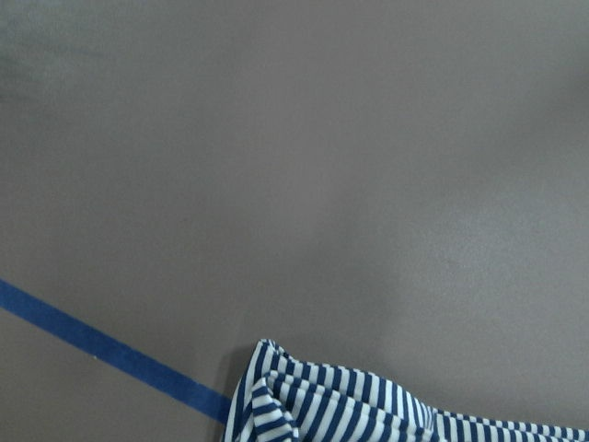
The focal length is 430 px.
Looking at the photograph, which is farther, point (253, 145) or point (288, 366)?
point (253, 145)

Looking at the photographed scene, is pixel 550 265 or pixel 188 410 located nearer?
pixel 188 410

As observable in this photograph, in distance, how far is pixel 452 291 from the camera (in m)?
0.21

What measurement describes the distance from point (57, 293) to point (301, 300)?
0.11m

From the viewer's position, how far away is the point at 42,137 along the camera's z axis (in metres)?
0.21

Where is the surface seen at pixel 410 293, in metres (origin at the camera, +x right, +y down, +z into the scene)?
(0.057, 0.034, 0.212)

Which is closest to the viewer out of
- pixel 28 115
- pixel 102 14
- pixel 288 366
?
pixel 288 366

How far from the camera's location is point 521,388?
0.675 feet

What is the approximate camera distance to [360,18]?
25.5 centimetres

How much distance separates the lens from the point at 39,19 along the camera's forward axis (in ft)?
0.73

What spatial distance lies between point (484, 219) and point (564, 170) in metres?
0.06

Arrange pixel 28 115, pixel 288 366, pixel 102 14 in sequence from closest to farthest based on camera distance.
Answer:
1. pixel 288 366
2. pixel 28 115
3. pixel 102 14

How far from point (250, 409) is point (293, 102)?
0.15 metres

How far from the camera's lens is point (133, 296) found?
0.19 meters

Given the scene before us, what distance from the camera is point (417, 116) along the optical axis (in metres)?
0.24

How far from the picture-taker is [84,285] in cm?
19.0

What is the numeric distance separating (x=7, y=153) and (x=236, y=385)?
152 mm

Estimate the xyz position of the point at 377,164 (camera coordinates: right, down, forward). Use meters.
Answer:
(0.044, -0.032, 0.230)

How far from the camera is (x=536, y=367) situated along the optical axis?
0.21 meters

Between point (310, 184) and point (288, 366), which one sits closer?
point (288, 366)

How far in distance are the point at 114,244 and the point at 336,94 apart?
14.0cm

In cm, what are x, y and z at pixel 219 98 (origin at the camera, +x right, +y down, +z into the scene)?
(-4.0, -6.6, 22.6)

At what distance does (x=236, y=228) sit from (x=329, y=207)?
0.05 metres
